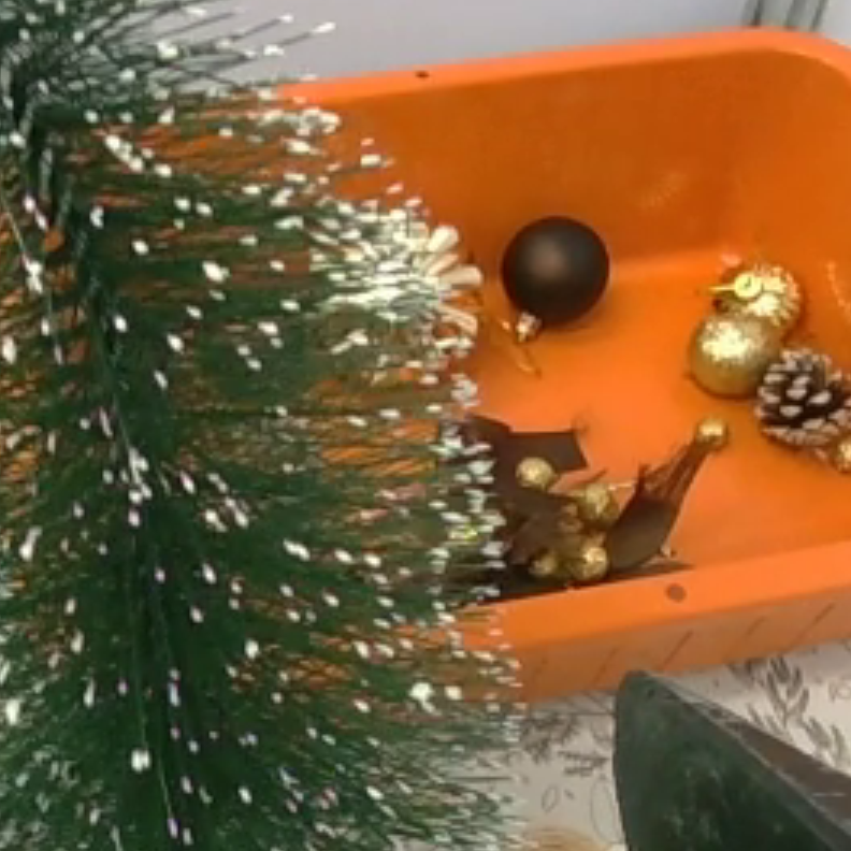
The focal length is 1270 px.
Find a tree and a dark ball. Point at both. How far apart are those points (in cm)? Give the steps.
Tree: pixel (146, 633), depth ~ 16.4 cm
Dark ball: pixel (552, 269), depth ~ 54.9 cm
Difference across the image ~ 19.2 cm
Depth difference = 54.9 - 16.4 = 38.5 cm
Straight-line distance = sqrt(difference across the image**2 + depth difference**2) = sqrt(19.2**2 + 38.5**2) = 43.0 cm
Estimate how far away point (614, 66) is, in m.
0.532
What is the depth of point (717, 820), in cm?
11.5
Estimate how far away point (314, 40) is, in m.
0.677
